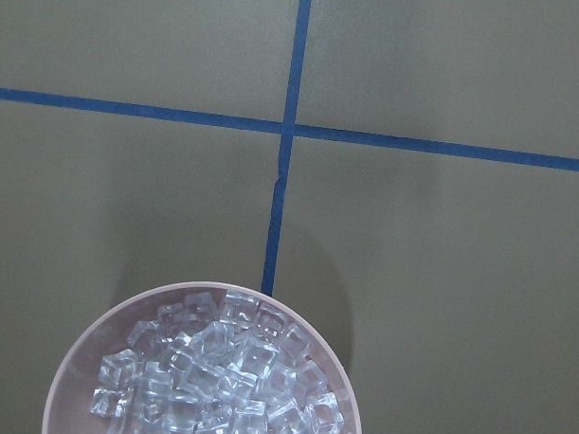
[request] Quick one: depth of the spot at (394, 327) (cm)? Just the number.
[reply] 37.0
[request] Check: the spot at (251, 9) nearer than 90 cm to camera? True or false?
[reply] true
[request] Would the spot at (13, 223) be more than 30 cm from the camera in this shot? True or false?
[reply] true
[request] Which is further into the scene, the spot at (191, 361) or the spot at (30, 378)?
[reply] spot at (30, 378)
